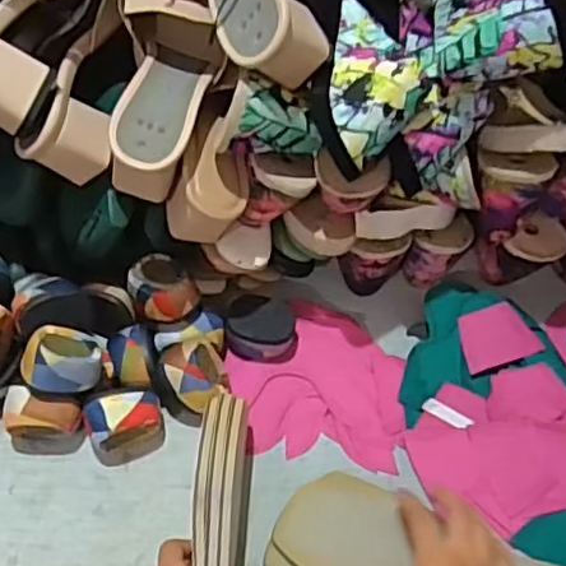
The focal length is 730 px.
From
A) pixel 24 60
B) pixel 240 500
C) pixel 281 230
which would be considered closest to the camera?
pixel 24 60

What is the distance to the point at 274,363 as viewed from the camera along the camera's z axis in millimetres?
660

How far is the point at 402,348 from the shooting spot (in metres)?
0.687

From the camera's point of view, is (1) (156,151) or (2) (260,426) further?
(2) (260,426)

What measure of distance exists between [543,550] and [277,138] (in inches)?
15.28

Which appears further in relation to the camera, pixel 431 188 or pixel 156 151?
pixel 431 188

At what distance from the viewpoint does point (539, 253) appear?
659 millimetres

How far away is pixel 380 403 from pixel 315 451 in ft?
0.244

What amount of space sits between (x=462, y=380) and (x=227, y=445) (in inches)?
9.24

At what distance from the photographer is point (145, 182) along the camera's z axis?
564mm

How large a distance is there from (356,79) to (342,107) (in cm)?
2.9

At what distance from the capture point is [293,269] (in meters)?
0.692

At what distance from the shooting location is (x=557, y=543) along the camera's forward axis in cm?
58.2

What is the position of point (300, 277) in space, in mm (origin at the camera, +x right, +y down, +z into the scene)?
(16, -5, 700)

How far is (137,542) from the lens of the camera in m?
0.558

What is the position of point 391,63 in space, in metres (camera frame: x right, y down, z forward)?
(0.077, -0.154, 0.527)

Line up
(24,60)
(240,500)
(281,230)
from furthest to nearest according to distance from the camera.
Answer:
(281,230) → (240,500) → (24,60)

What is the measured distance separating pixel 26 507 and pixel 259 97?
1.202ft

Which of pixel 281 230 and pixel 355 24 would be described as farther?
pixel 281 230

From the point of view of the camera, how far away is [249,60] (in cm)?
51.4

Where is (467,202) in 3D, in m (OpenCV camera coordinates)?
(0.149, -0.065, 0.598)

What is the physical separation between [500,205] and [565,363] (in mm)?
177

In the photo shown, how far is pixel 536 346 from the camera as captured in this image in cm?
67.6
